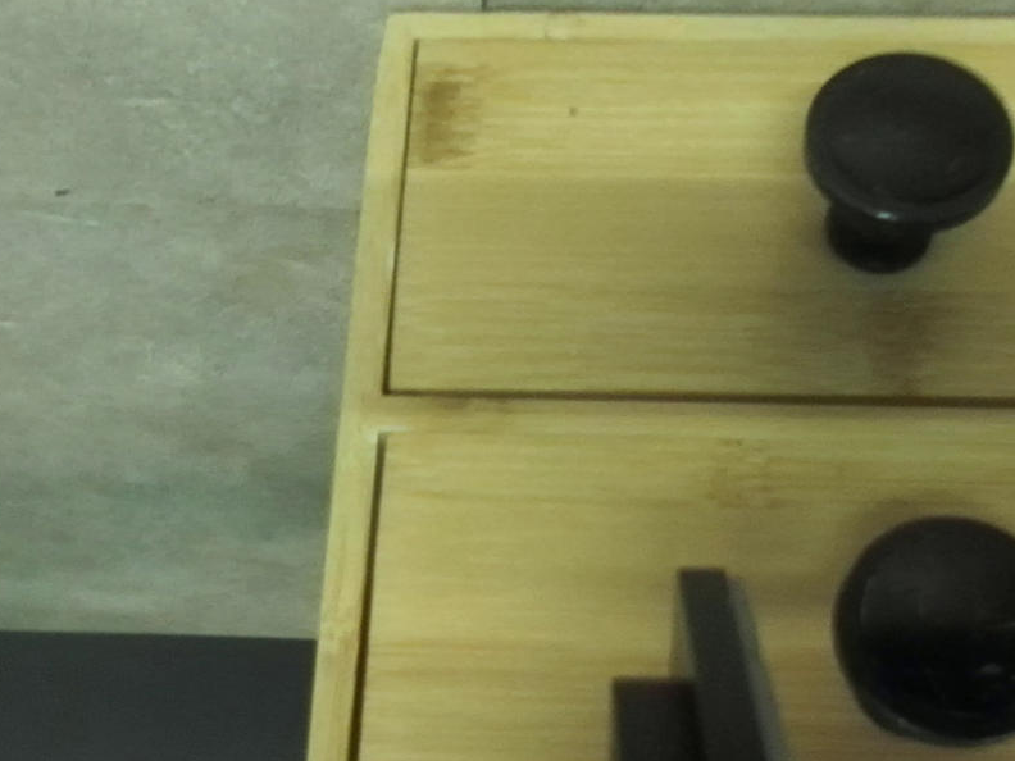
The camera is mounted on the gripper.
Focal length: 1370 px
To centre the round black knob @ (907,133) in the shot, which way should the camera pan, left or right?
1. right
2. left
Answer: 1. right
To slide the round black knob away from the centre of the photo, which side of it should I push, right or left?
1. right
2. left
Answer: 2. left
